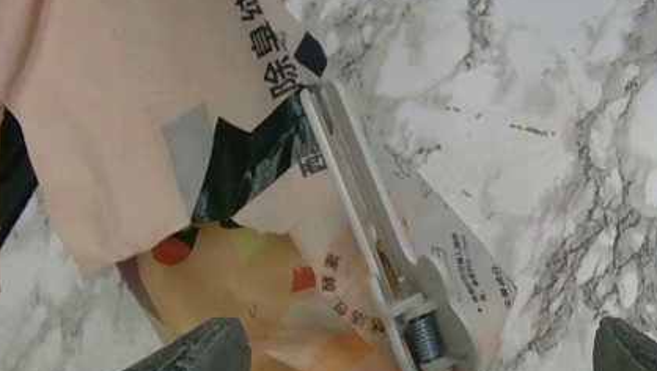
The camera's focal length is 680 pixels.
Along the camera's viewing axis, the spot at pixel x=356, y=35 is 45.6 centimetres out.
Along the camera's viewing axis, the spot at pixel x=212, y=297 is 26.2 centimetres out.
Along the camera's viewing axis, the spot at pixel x=282, y=319 is 24.9 centimetres out.
Along the camera's viewing axis, the spot at pixel x=159, y=286 is 26.9 centimetres out.
Along the camera's viewing axis, the spot at pixel x=214, y=288 is 26.3 centimetres out.
